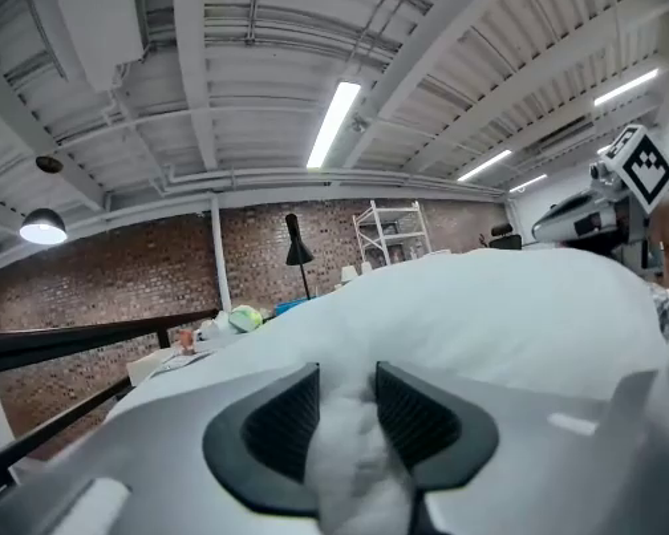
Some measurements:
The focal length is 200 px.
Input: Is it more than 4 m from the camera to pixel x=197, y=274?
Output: No
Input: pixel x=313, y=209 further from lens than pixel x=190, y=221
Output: Yes
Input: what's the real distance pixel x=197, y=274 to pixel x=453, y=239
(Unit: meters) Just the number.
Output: 4.93
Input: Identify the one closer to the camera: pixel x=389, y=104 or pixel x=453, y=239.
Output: pixel x=389, y=104
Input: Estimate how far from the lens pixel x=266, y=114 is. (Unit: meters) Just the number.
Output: 1.94
